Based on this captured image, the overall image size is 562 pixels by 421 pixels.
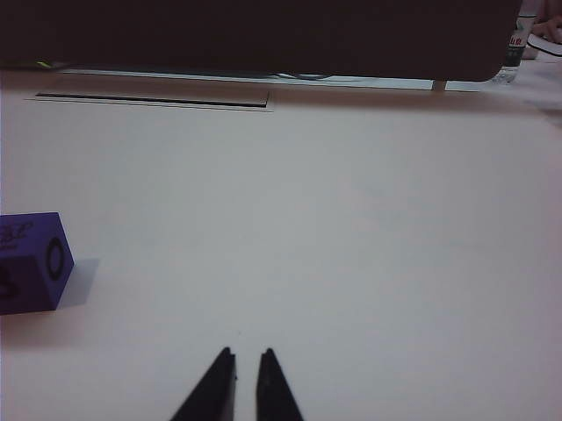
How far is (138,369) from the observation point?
0.240 m

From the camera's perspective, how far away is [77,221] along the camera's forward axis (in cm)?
36.0

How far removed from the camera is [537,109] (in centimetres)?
66.4

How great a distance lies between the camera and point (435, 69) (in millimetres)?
701

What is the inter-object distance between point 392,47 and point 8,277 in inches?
25.22

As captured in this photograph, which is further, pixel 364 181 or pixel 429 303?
pixel 364 181

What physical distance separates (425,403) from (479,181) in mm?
295

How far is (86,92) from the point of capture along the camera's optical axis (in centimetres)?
64.8

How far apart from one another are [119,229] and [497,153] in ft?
1.499

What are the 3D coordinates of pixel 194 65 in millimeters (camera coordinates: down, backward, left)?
(-258, -716, 164)

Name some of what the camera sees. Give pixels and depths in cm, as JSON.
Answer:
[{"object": "purple block", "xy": [31, 261], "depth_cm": 25.3}]

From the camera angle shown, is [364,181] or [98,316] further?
[364,181]

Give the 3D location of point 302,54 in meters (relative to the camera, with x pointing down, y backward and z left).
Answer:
(-0.269, -0.696, -0.029)

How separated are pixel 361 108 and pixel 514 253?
36.0cm

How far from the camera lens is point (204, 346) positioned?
255mm

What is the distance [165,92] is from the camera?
2.176 ft

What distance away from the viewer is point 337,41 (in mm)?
680

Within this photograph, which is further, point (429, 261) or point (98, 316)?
point (429, 261)
